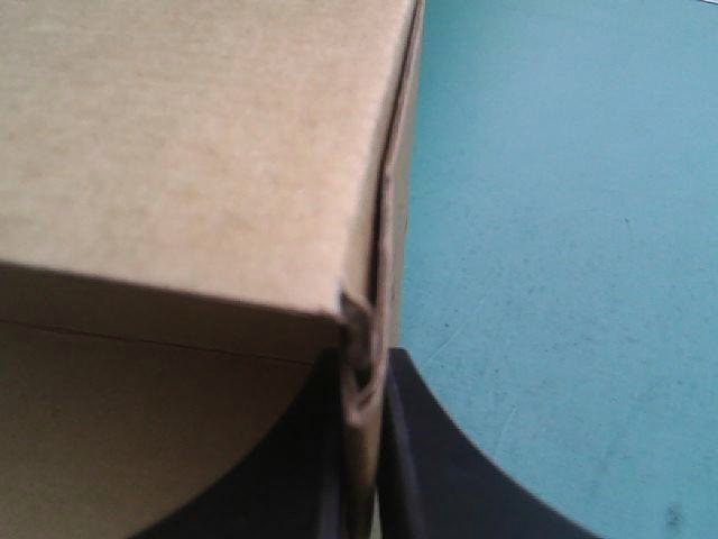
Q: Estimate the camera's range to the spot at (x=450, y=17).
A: 0.395 m
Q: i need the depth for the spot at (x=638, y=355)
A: 0.263 m
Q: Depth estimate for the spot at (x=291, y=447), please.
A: 0.080 m
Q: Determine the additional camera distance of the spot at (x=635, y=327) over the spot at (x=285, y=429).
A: 0.185 m
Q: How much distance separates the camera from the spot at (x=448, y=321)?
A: 0.275 m
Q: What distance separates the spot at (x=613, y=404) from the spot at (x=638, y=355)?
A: 0.029 m
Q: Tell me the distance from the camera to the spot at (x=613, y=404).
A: 0.251 m
